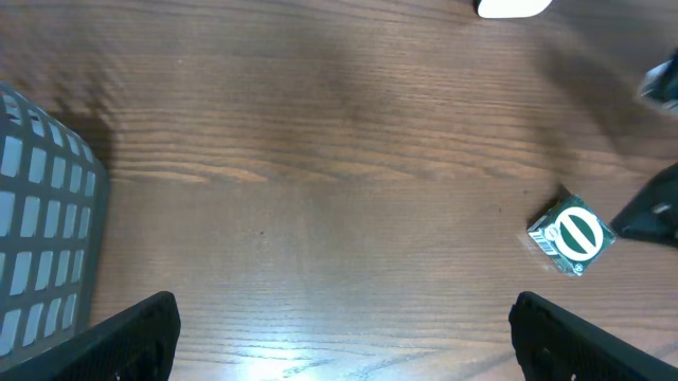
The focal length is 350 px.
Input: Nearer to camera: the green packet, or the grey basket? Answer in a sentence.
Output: Of the green packet and the grey basket, the shallower in depth is the grey basket.
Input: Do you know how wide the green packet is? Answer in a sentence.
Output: The green packet is roughly 6.8cm across.
